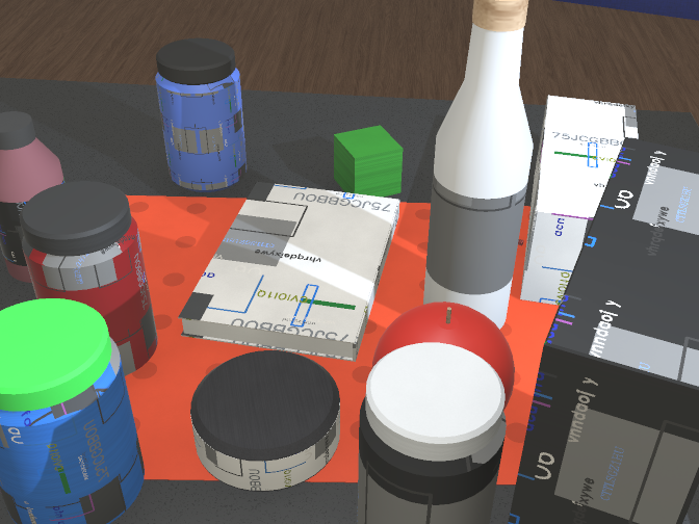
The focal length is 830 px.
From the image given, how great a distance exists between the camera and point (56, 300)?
42.6 cm

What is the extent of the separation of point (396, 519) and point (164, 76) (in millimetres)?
418

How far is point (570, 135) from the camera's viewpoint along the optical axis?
0.639 metres

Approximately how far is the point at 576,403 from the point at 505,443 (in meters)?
0.223

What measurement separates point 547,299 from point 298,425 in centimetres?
22.8

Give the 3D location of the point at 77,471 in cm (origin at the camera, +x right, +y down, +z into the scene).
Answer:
(-13.2, 10.2, 41.2)

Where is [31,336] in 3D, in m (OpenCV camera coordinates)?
(-0.151, 0.035, 0.405)

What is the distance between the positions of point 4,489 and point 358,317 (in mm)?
237

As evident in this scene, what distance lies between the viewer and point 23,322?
0.413 m

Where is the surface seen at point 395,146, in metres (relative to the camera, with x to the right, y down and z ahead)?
(0.039, -0.097, 0.694)

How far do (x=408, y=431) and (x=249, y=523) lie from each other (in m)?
0.148

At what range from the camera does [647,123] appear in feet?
2.717

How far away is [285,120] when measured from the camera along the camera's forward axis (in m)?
0.823

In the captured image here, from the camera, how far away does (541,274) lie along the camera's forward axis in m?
0.585

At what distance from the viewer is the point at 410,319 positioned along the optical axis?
47.5 cm

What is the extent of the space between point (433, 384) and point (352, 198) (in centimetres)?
32.9

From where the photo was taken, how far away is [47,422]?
388 millimetres

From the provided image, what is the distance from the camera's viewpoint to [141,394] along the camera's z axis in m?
0.528
